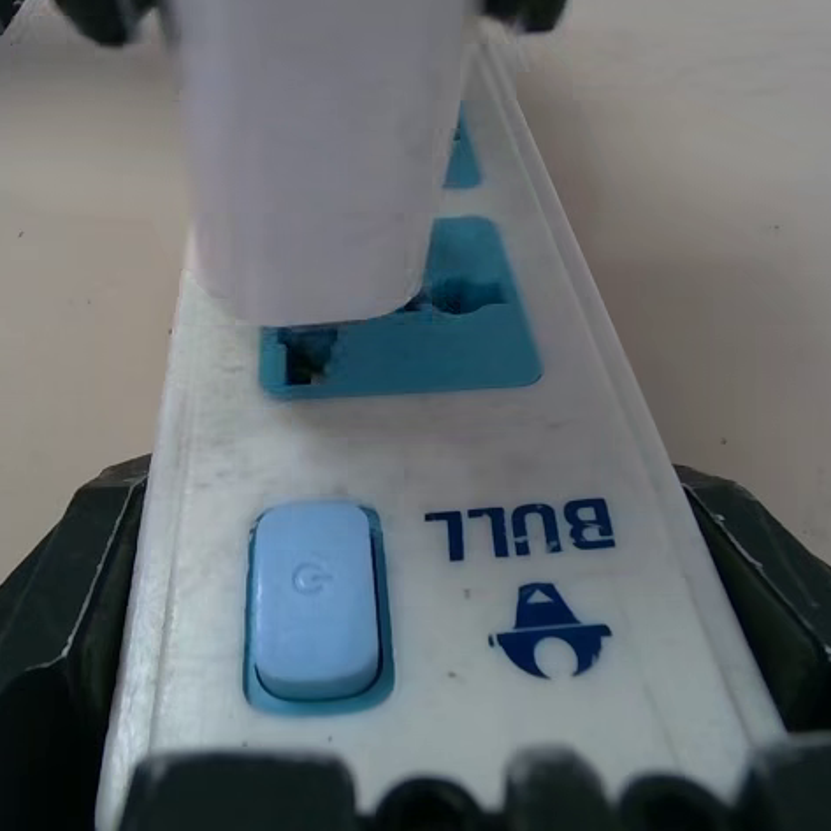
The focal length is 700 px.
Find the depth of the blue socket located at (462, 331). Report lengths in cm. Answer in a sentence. The blue socket located at (462, 331) has a depth from the camera of 8.5 centimetres.
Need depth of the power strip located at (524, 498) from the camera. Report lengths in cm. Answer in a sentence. In camera coordinates, the power strip located at (524, 498) has a depth of 7.2 centimetres.
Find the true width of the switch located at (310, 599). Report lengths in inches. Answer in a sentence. To fit around the switch located at (310, 599), the fingers should spread 0.5 inches.
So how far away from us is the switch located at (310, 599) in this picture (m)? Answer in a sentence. The switch located at (310, 599) sits 0.065 metres from the camera.
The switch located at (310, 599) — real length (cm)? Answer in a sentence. A ruler laid along the switch located at (310, 599) would read about 1.9 centimetres.
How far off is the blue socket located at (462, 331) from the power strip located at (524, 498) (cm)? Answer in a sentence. The Euclidean distance from the power strip located at (524, 498) to the blue socket located at (462, 331) measures 2.3 centimetres.
